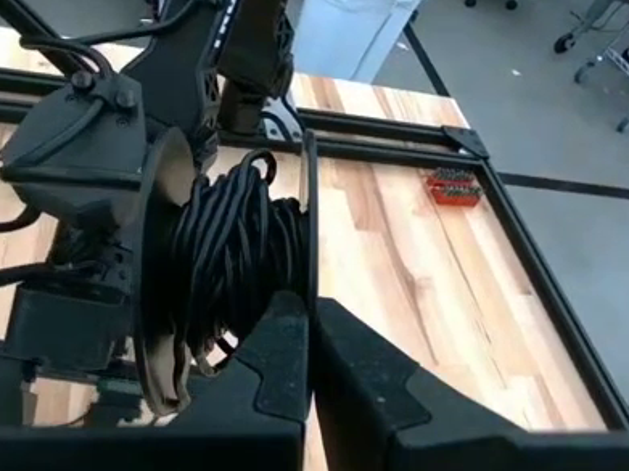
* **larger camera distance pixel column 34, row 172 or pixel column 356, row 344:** pixel column 34, row 172
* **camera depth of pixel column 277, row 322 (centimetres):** 8.9
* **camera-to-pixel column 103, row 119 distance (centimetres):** 24.6
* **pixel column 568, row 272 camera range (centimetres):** 202.6
